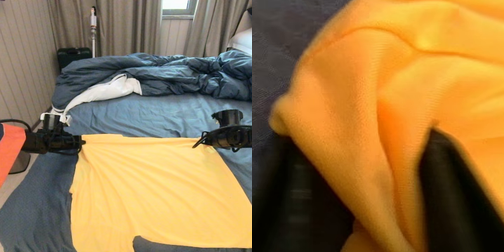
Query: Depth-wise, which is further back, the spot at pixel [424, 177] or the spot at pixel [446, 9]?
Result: The spot at pixel [446, 9]
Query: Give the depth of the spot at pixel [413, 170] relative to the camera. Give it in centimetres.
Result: Roughly 11.8 cm
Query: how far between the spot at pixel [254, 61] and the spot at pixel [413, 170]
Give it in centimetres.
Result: Roughly 5.8 cm
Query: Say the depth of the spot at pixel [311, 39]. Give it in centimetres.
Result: Roughly 14.5 cm
